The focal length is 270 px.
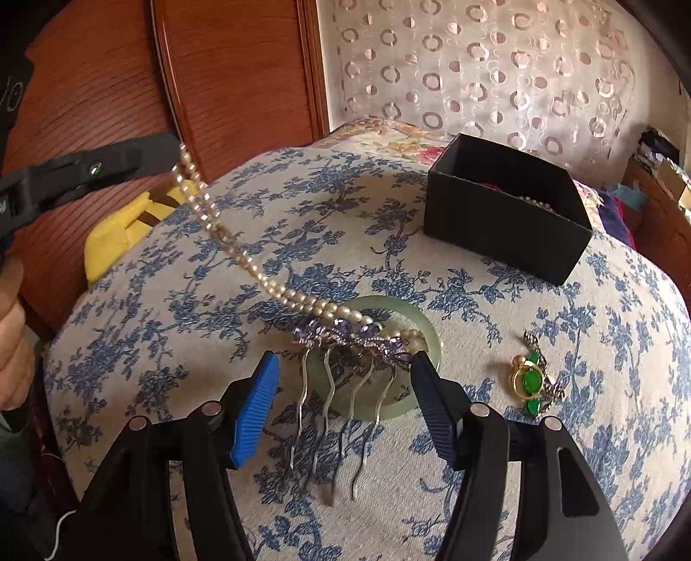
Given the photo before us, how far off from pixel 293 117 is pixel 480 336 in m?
1.232

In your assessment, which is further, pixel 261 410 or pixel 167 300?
pixel 167 300

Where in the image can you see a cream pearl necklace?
(242,255)

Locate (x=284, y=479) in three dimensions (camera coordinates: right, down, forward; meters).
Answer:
(-0.029, 0.090, 0.102)

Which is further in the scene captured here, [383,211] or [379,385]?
[383,211]

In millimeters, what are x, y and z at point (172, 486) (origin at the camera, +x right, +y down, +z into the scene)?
(-95, 108, 93)

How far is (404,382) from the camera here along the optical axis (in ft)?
0.429

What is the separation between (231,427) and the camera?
0.070 metres

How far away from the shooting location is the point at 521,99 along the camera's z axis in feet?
3.720

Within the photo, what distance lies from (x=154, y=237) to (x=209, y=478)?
0.298 meters

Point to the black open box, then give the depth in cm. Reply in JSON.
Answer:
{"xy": [505, 216], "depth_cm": 15.1}

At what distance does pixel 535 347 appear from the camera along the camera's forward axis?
132 mm

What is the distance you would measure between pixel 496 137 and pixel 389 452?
6.858ft

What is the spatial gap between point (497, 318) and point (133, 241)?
0.617 metres

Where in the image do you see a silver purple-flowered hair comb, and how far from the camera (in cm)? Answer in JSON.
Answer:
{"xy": [344, 336], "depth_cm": 14.3}

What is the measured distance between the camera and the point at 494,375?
12.6 cm

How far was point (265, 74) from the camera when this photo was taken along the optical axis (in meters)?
0.760

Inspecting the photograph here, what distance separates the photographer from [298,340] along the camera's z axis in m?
0.151

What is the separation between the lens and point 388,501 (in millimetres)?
92

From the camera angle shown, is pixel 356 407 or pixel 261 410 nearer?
pixel 261 410
